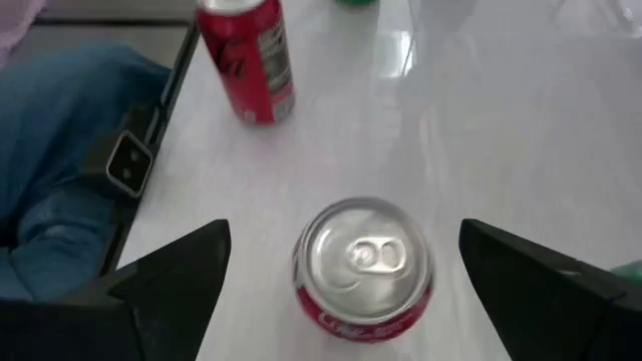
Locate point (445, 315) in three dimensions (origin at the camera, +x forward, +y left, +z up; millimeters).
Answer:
(238, -93, -99)

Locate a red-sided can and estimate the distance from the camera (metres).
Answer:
(363, 270), 0.135 metres

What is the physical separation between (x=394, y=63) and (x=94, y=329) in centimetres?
36.5

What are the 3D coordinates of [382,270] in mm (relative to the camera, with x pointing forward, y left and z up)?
(134, -26, -37)

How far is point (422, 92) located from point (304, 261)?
261 millimetres

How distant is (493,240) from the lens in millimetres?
92

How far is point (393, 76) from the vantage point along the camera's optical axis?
1.152ft

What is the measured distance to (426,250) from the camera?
0.14 m

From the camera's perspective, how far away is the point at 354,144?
0.31 meters

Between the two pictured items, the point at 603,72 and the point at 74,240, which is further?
the point at 603,72

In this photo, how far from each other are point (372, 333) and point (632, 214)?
0.27 metres

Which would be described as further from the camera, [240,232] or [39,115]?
[39,115]

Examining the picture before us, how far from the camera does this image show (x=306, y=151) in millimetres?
311

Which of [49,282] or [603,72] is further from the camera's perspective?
[603,72]

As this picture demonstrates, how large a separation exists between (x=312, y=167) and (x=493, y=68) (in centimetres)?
22.8

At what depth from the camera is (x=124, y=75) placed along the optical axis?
1.139 feet

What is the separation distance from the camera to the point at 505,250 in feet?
0.29

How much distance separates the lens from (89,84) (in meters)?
0.33
